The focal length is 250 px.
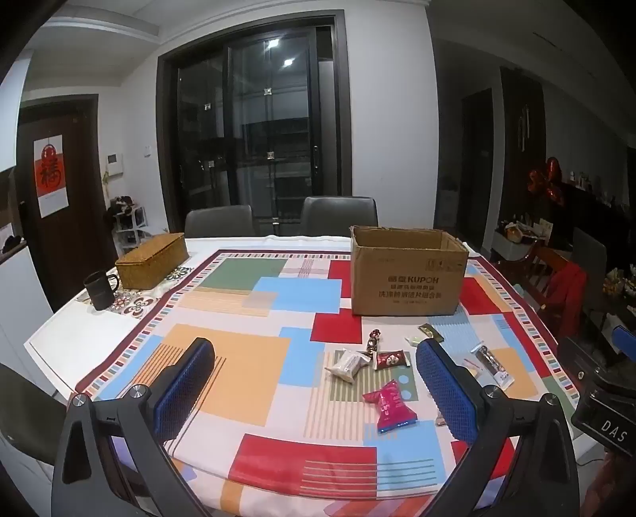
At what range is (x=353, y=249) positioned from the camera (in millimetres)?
470

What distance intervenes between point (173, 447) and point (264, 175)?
1767mm

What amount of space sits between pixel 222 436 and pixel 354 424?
0.590ft

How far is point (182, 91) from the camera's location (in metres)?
1.430

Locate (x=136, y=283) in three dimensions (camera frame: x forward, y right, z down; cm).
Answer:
(61.3, -55.5, 4.0)

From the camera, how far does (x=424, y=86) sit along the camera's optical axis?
114.5cm

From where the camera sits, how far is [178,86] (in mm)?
1403

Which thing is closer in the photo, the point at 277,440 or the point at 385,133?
the point at 277,440

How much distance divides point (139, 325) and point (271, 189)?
1.485 meters

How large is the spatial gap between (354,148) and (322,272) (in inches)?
43.74

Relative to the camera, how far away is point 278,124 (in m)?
1.511

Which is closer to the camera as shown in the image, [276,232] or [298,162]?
[298,162]

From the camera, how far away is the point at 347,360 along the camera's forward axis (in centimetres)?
35.9

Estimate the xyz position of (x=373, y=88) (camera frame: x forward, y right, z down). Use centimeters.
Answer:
(121.6, 37.6, -116.8)

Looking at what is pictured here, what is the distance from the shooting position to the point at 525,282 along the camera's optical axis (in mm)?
761

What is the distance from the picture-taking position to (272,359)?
396mm

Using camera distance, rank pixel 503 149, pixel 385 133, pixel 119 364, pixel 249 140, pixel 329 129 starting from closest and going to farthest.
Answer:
pixel 119 364, pixel 385 133, pixel 329 129, pixel 249 140, pixel 503 149

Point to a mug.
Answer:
(99, 290)
